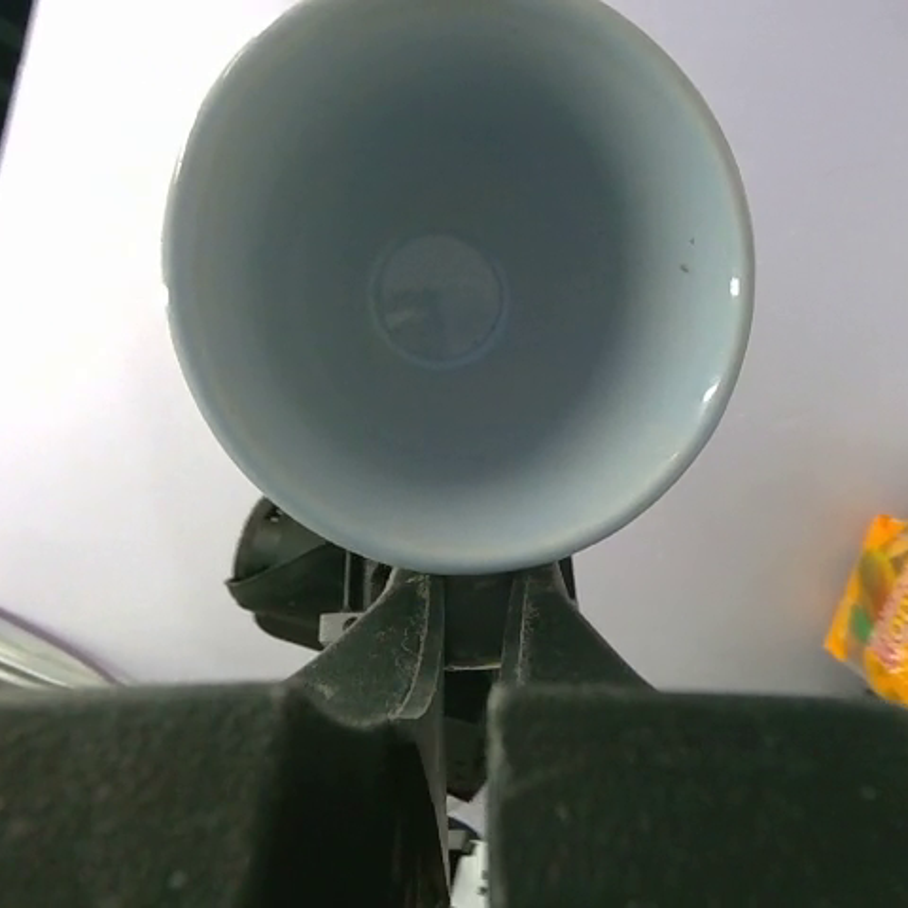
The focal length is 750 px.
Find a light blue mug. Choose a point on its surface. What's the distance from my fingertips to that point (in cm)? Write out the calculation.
Where the fingertips would meet: pixel (489, 556), depth: about 14.9 cm
Light blue mug: pixel (462, 256), depth: about 14.1 cm
Forward = object depth - fingertip depth = 14.1 - 14.9 = -0.8 cm
Right of the fingertips: about -0.5 cm
Down from the fingertips: about -5.8 cm
Distance = sqrt(forward^2 + right^2 + down^2) = sqrt((-0.8)^2 + (-0.5)^2 + (-5.8)^2) = 5.9 cm
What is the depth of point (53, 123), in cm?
63.9
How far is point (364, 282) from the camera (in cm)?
13.6
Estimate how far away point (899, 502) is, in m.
0.67
